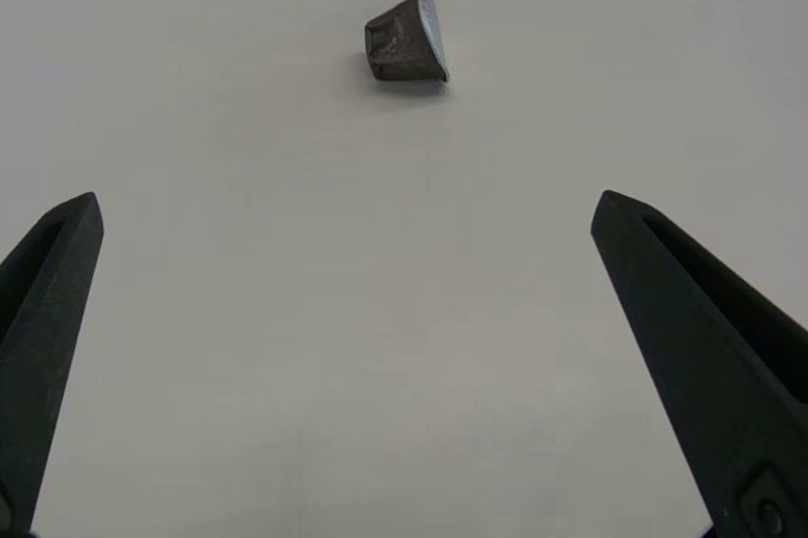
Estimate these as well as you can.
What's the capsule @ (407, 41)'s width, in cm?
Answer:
2.8 centimeters
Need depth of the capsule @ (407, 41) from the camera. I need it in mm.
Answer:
236 millimeters
